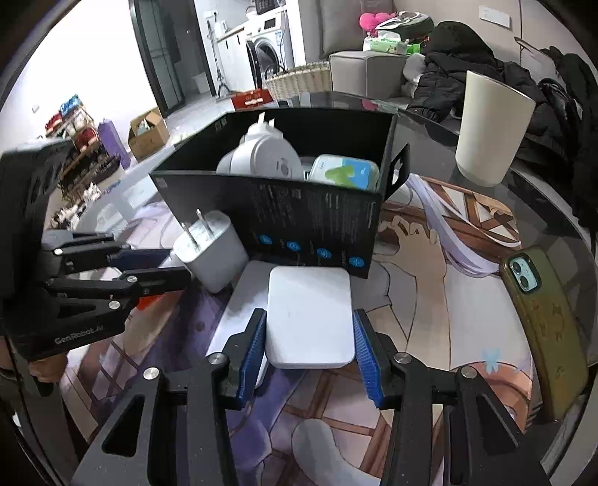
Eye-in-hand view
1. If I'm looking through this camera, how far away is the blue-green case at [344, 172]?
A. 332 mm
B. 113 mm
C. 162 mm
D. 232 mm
C. 162 mm
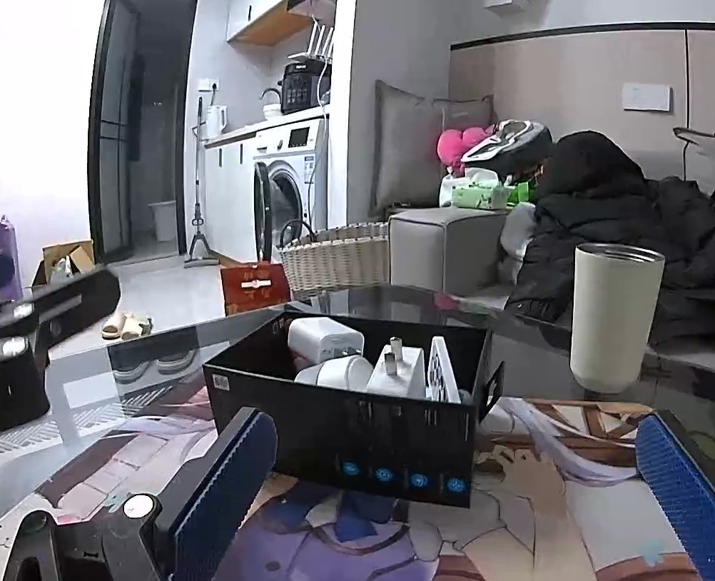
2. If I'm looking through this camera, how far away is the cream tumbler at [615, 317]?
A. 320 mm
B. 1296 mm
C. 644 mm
A. 320 mm
